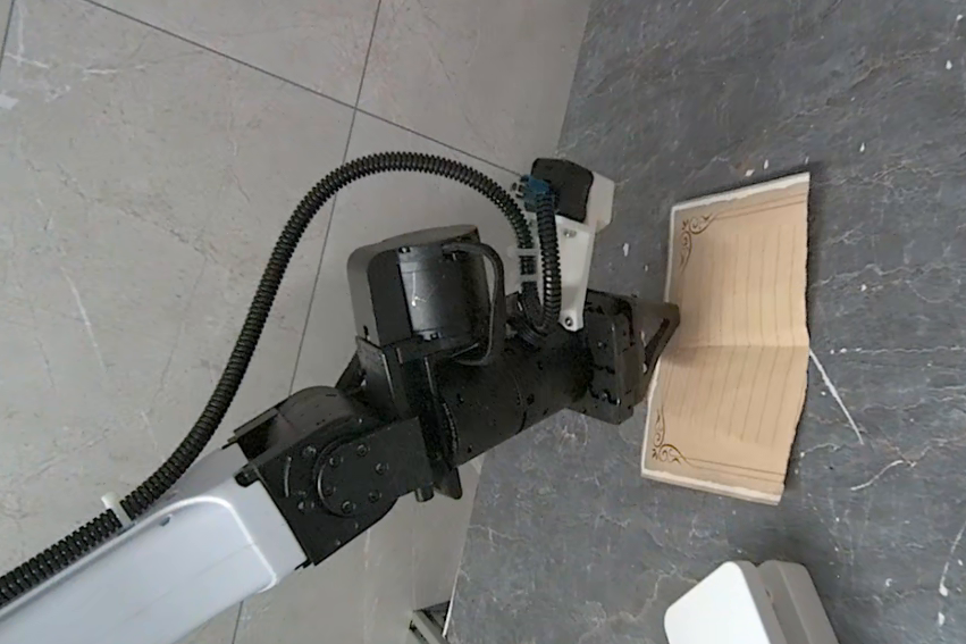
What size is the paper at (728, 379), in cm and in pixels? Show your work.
Actual span ~ 19.0 cm
Opposite edges: (715, 491), (752, 185)
Span in pixels = sqrt((752 - 715)**2 + (491 - 185)**2) = 308 px
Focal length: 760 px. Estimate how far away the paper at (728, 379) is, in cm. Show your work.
Distance = focal length * actual span / span in pixels = 760 * 19.0 / 308 = 46.9 cm
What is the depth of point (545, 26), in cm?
76.7
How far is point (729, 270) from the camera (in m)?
0.51
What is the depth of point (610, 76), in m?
0.67
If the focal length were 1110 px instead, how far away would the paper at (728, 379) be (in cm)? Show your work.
Distance = focal length * actual span / span in pixels = 1110 * 19.0 / 308 = 68.5 cm
